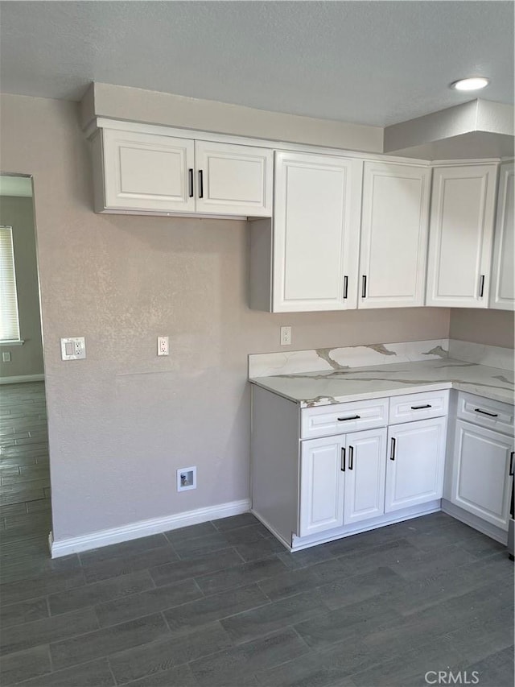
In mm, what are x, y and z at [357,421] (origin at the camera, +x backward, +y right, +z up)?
(-2957, 577, -450)

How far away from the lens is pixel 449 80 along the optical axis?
227 cm

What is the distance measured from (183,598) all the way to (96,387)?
119cm

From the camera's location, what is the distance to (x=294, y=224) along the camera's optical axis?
9.66 ft

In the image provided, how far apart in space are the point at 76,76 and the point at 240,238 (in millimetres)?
1235

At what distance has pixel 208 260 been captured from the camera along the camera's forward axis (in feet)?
10.0

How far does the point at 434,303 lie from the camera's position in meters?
3.47

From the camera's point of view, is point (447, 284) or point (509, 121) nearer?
point (509, 121)

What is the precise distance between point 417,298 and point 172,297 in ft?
5.37

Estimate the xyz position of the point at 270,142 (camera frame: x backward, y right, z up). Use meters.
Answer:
(-2.81, 0.07, 1.10)

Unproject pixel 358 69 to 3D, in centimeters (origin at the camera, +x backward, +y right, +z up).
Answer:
(-213, 42, 114)

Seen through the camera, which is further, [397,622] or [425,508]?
[425,508]

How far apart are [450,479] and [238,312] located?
5.69 feet

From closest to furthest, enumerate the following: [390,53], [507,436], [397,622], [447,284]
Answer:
[390,53], [397,622], [507,436], [447,284]

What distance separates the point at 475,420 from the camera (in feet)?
10.2

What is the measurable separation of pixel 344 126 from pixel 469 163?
2.92 feet

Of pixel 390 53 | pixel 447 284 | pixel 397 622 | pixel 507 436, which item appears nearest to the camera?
pixel 390 53

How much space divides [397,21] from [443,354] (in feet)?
9.06

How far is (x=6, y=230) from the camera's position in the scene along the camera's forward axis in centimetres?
671

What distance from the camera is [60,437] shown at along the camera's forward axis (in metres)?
2.81

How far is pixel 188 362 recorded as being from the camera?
10.1 feet

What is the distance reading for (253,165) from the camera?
2.79 metres

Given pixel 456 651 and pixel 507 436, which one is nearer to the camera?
pixel 456 651
